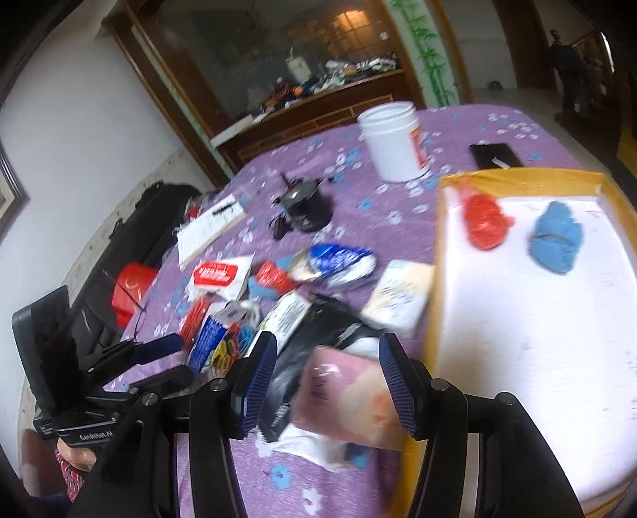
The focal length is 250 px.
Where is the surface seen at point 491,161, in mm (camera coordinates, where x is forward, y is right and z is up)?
(273, 246, 167)

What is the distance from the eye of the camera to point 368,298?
0.749ft

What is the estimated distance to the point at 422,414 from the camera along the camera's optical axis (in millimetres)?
67

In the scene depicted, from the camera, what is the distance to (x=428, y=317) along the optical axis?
184mm

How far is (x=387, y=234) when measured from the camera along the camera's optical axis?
271mm

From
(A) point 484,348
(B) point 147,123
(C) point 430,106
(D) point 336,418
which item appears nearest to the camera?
(D) point 336,418

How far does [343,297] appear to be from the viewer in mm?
241

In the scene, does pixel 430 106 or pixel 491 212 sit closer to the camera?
pixel 491 212

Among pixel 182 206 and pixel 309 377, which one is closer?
pixel 309 377

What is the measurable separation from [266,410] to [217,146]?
155.7 centimetres

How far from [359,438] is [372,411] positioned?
19 mm

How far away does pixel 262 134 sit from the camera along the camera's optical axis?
1.18m

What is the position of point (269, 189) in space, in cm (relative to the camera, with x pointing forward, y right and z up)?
(51.7, -12.5, 19.1)

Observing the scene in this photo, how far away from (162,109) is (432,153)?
1.75 metres

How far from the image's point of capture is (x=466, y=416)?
6.0 cm

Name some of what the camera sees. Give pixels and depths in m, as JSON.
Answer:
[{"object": "yellow-rimmed tray", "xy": [518, 175], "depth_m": 0.189}, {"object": "pink packet", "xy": [350, 403], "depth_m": 0.128}, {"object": "dark phone", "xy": [496, 155], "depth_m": 0.273}]

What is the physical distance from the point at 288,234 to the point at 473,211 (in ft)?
0.83

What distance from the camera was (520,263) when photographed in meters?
0.17
